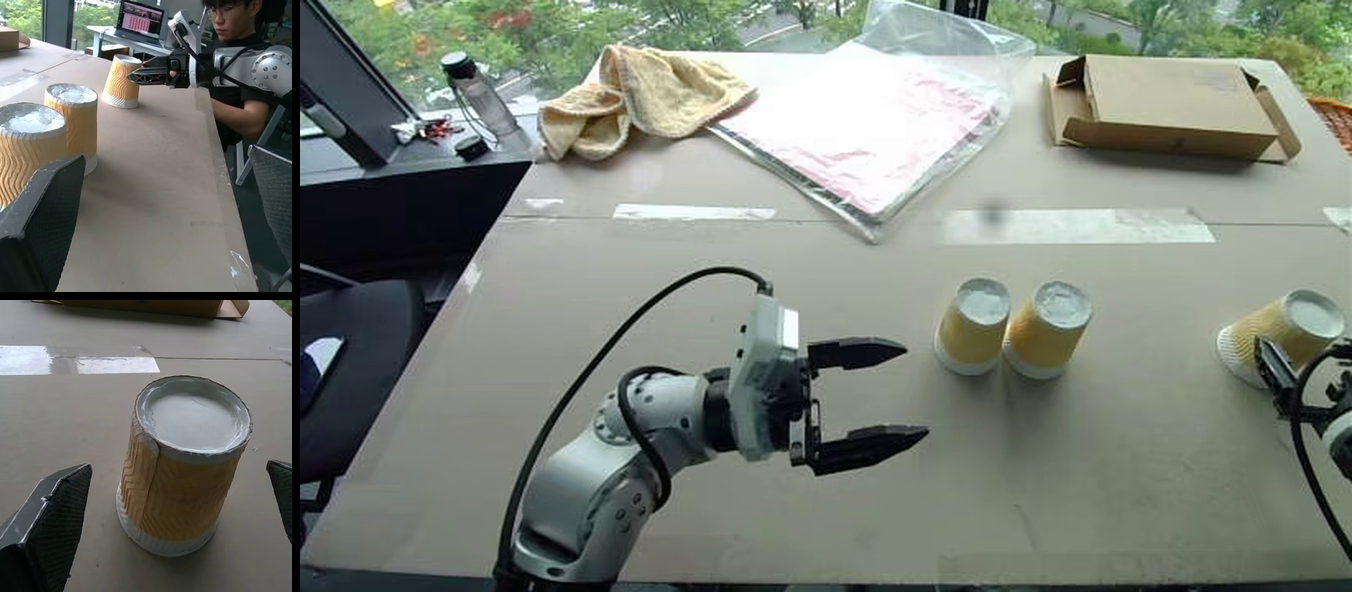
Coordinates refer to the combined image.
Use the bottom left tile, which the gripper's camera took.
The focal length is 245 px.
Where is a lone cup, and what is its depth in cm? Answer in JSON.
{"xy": [181, 465], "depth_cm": 9.4}
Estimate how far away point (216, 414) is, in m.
0.11
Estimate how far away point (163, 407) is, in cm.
11.3
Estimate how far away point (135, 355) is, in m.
0.29
